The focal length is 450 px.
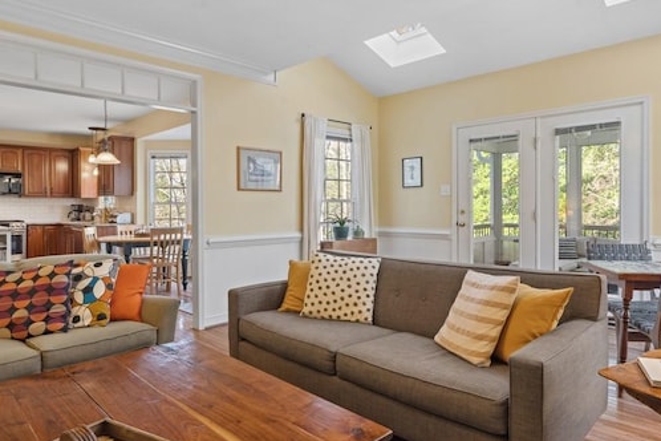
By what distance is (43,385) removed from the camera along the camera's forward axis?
184 cm

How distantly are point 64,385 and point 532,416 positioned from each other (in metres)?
1.80

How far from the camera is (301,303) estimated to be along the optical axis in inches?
121

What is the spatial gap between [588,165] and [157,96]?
418 cm

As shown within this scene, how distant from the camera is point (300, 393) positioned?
5.65ft

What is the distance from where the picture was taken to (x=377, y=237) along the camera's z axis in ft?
20.3

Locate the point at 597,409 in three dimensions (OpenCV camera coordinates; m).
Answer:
(1.28, 0.91, 2.09)

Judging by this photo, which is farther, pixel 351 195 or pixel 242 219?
pixel 351 195

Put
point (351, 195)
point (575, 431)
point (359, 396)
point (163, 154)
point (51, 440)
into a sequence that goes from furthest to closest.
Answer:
point (163, 154) > point (351, 195) > point (359, 396) > point (575, 431) > point (51, 440)

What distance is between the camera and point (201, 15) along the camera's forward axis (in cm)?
364

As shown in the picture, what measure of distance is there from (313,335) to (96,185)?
6919 millimetres

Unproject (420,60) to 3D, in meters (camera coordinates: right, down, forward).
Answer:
(1.04, -1.85, 5.13)

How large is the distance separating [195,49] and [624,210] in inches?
168

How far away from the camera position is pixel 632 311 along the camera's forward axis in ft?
9.76

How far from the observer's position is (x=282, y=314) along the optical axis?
301 centimetres

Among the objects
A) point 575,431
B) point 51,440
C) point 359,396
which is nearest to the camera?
point 51,440

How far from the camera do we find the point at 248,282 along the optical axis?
4.81 m

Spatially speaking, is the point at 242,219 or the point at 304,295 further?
the point at 242,219

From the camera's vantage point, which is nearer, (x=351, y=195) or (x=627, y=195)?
(x=627, y=195)

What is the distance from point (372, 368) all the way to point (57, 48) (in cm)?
333

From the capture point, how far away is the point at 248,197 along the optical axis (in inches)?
188

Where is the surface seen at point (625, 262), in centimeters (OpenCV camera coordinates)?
(212, 30, 311)

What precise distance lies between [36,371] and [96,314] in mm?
487
